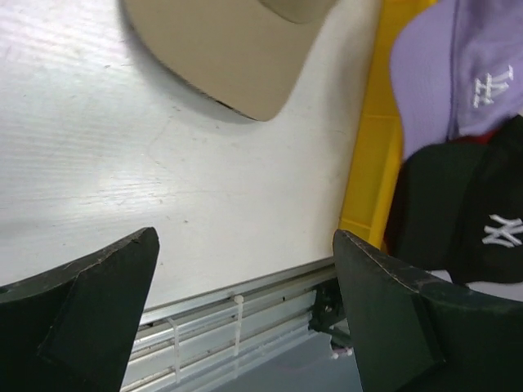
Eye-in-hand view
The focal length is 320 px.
To slide the black hat @ (456, 211) to the horizontal centre of the photo, which way should it move, left or right?
Options: left | right
left
To drag a cursor across this photo from the brim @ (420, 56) to the tan cap @ (240, 51), which way would you move the mouse, left or right?
Options: right | left
left
From the camera's view, to which side is the black hat @ (456, 211) displaced from the gripper, left or right?
Options: right | left
right
Shifting the brim which way, right or left in the camera view, would widen the horizontal gap between it and the tan cap @ (240, 51)?
Options: left | right
right
To touch the tan cap @ (240, 51), would the camera have to travel farther than the black hat @ (456, 211) is from it?
Options: no | yes
no
